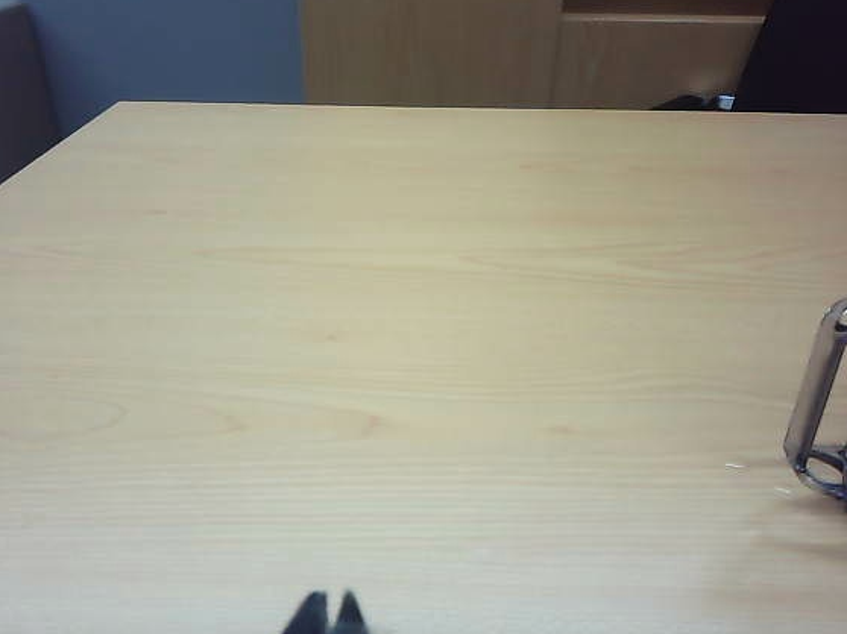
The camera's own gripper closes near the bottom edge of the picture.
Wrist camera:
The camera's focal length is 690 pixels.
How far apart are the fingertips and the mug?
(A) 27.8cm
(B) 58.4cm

A

